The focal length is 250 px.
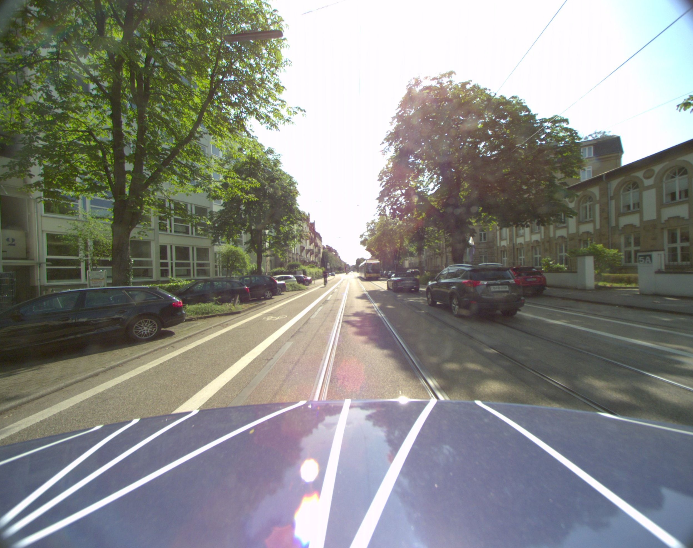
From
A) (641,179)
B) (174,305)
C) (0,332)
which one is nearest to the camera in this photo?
(0,332)

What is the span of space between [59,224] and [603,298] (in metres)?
28.1

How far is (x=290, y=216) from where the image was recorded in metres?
20.9

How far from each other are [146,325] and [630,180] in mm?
27392

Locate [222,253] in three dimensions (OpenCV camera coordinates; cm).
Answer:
(-1329, -216, 2737)

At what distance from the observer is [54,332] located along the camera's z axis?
5252mm

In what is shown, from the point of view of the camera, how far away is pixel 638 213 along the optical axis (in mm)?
16561

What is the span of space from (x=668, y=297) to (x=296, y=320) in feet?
49.3

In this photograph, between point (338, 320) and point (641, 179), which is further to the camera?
point (641, 179)

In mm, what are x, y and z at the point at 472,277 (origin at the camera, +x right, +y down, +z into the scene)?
(3618, 90, 7227)

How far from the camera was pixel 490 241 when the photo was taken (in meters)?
41.3

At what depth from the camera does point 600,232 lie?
1911 centimetres

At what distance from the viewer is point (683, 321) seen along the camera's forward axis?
24.1ft

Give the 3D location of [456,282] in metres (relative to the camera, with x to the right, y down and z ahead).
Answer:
(3.60, 0.29, 8.22)

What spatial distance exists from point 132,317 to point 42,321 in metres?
2.18

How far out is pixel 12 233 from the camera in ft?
43.3

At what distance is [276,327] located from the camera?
8.20m

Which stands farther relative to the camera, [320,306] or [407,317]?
[320,306]

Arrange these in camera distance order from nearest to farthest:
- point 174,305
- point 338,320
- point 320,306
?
point 174,305
point 338,320
point 320,306

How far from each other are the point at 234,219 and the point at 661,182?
96.4 feet

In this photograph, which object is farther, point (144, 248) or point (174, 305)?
point (144, 248)

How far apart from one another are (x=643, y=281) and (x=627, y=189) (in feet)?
36.3

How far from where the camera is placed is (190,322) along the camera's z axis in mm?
8984
